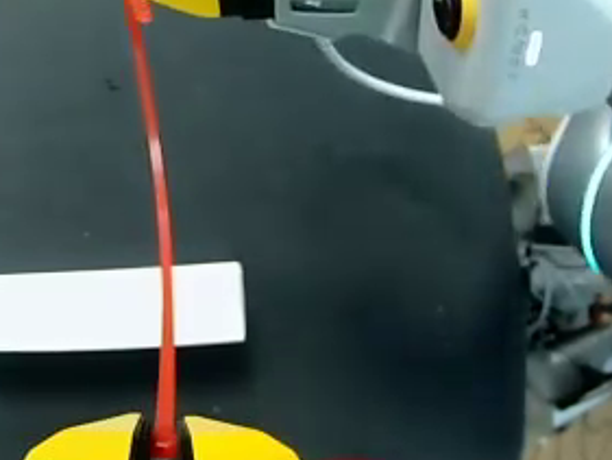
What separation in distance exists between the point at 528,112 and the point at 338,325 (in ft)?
1.285

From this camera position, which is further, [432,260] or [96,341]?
[432,260]

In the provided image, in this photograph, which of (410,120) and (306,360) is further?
(410,120)

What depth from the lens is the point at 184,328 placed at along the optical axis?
33.8 centimetres

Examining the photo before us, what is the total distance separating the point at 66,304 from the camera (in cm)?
31.3

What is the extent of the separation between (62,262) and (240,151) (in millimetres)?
222

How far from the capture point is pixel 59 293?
1.027 ft

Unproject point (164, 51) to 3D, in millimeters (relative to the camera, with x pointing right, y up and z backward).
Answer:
(-152, 205, -480)

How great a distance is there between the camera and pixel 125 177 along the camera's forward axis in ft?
1.466

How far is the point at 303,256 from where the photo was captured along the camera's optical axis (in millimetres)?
491

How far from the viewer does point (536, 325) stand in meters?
1.176

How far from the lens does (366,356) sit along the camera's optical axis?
49.7 cm

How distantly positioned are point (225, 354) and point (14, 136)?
0.327 m

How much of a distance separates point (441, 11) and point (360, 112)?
0.423 metres

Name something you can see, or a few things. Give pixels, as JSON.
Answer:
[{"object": "tape", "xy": [160, 225]}]

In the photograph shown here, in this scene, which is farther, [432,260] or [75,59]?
[432,260]

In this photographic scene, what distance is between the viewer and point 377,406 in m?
0.493

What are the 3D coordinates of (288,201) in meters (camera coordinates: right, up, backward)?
(-0.018, 0.030, -0.495)
